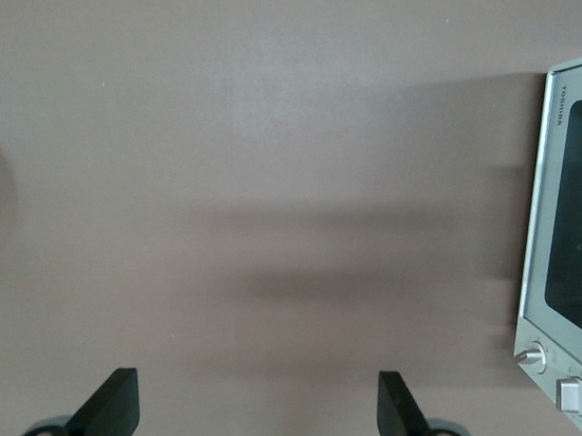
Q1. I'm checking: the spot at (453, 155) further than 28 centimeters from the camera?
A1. Yes.

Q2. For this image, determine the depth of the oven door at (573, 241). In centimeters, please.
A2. 42 centimeters.

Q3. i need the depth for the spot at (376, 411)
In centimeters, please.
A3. 58 centimeters.

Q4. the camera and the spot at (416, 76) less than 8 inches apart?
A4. No.

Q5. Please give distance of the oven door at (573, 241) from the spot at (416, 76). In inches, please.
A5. 10 inches.

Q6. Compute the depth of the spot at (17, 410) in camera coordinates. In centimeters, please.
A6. 59 centimeters.

